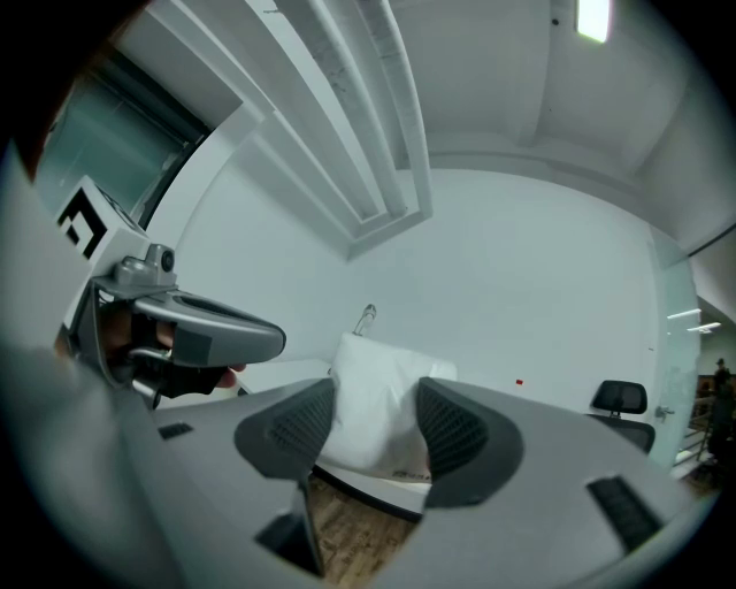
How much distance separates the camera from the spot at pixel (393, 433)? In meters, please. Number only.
0.097

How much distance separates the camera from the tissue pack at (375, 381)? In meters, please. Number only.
0.109

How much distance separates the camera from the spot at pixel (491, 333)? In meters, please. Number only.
0.783

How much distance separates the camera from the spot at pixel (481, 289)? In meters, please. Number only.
0.860

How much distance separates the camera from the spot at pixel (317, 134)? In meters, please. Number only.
0.711

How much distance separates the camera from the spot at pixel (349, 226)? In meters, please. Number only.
1.196

